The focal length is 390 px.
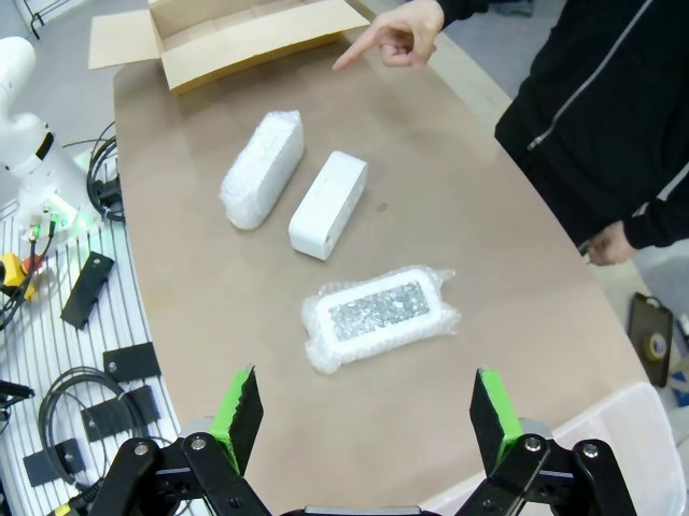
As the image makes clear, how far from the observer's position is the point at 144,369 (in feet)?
1.879

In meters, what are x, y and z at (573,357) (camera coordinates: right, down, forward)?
(0.305, 0.122, 0.452)

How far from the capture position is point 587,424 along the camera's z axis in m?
0.412

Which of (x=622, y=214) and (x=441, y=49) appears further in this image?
(x=441, y=49)

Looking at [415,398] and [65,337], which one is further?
[65,337]

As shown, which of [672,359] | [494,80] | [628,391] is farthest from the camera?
[494,80]

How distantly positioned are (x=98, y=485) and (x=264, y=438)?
363 mm

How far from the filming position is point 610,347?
0.456m

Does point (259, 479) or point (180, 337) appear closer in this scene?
point (259, 479)

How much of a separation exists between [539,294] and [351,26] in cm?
50.6

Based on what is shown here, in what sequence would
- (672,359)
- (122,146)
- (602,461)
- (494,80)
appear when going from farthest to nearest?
(494,80)
(672,359)
(122,146)
(602,461)

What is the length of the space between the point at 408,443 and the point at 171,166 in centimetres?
53.2

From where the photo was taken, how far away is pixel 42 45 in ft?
7.388

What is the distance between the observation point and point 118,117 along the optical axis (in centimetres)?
62.9

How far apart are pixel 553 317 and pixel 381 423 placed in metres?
0.269

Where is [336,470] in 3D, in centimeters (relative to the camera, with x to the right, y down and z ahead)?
(-0.9, 23.2, 40.3)

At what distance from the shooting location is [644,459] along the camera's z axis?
346mm

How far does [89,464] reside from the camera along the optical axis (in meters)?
0.507

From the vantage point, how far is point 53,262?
2.172ft

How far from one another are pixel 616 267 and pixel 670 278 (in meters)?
0.389

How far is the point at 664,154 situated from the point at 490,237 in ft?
1.070

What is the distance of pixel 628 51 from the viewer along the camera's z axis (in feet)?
1.268

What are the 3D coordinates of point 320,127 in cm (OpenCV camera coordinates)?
(-3.9, -22.4, 60.3)
